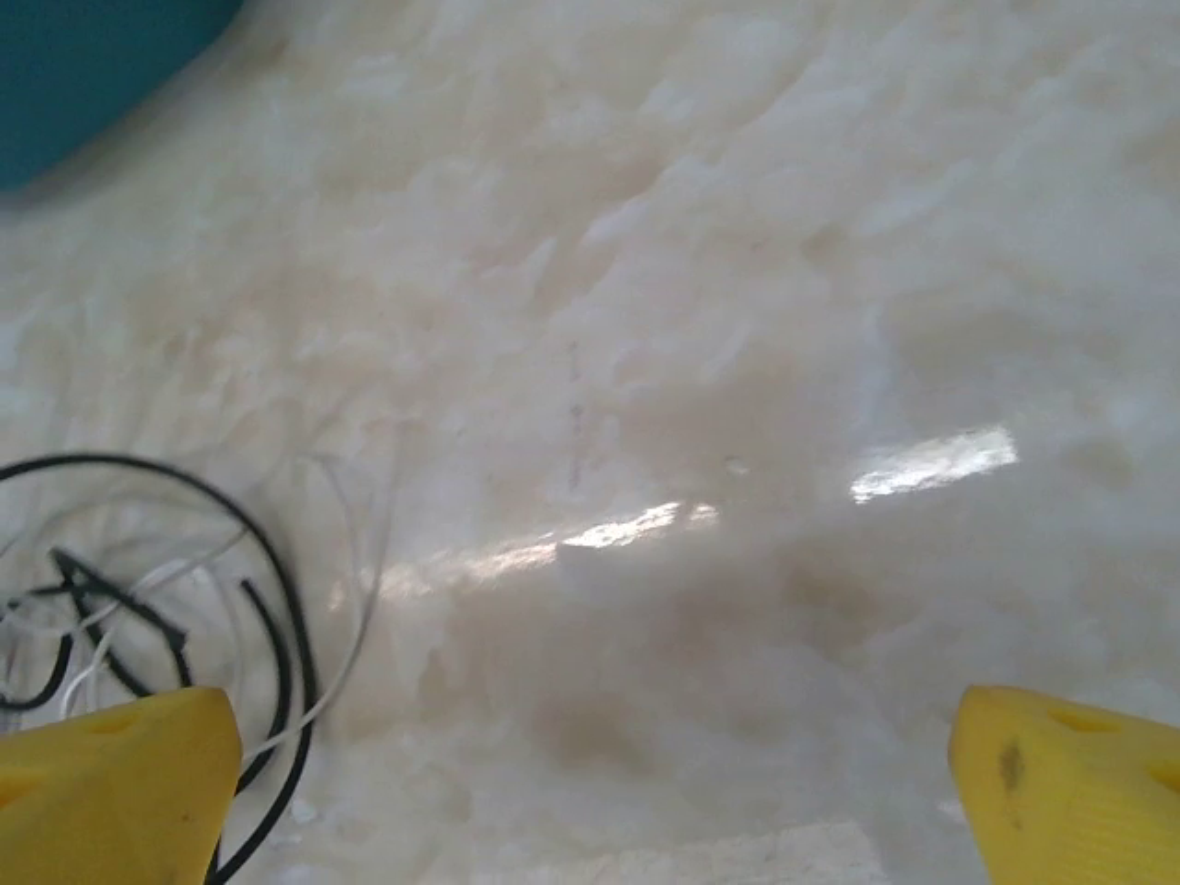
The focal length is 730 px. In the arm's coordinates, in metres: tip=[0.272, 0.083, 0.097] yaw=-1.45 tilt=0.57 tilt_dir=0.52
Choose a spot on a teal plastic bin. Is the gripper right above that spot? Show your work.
Teal plastic bin: at (80, 59)
Where the gripper would land: (679, 616)
Error right in the image ≈ -0.147 m
Error up in the image ≈ 0.143 m
Image right, in the arm's axes = (cos(yaw), sin(yaw)) = (cos(-1.45), sin(-1.45)) = (0.121, -0.993)
Image up, in the arm's axes = (-sin(yaw), cos(yaw)) = (0.993, 0.121)
Move = error right × image right + error up × image up = -0.147 × (0.121, -0.993) + 0.143 × (0.993, 0.121) = (0.124, 0.163) m
Target = tip + move = (0.272, 0.083) + (0.124, 0.163) = (0.396, 0.246) m
Distance to move = √(0.124² + 0.163²) = 0.205 m
Lined up (within 0.02 m)? 0.205 ≥ 0.02, so no
